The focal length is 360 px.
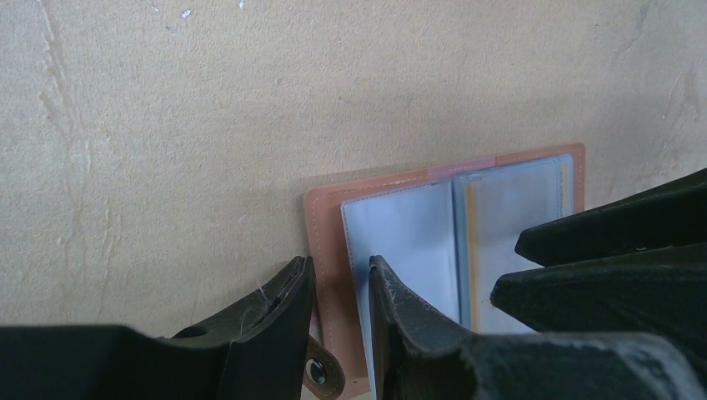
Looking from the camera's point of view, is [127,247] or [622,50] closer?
[127,247]

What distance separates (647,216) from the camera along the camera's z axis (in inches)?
5.10

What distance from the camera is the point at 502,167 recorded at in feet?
0.586

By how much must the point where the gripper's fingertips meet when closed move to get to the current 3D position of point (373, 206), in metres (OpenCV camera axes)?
(0.014, -0.024, 0.009)

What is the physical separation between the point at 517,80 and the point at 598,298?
115 millimetres

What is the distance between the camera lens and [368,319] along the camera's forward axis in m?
0.165

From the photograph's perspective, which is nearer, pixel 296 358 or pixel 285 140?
pixel 296 358

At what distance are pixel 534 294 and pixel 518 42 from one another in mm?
124

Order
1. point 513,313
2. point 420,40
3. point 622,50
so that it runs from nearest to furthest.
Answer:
point 513,313, point 420,40, point 622,50

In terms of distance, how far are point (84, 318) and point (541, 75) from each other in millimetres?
231

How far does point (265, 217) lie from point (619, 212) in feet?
0.452

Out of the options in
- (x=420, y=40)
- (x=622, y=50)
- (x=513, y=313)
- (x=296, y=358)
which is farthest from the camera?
(x=622, y=50)

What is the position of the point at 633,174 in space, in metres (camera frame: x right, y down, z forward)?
(0.171, -0.018, 0.220)

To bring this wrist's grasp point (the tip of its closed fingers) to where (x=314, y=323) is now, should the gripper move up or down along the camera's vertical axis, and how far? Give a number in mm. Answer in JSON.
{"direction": "down", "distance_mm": 28}

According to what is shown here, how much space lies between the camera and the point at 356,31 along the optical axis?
0.487 feet

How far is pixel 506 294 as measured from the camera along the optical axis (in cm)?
13.0

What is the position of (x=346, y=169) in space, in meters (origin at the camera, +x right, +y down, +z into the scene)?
(-0.005, -0.015, 0.157)

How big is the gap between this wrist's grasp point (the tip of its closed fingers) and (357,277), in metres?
0.015

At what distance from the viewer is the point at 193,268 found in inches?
5.59

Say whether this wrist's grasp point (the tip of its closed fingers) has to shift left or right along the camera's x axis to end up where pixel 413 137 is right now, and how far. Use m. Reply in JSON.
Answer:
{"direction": "right", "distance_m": 0.033}

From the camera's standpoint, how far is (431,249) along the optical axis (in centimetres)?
17.0

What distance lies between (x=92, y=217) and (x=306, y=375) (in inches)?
4.16

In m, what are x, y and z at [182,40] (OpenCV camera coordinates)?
(-0.064, -0.059, 0.128)

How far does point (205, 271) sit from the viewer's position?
14.4 cm

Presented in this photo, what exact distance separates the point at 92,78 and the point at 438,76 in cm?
13.6

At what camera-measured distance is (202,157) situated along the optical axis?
0.136 metres

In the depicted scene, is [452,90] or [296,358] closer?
[296,358]
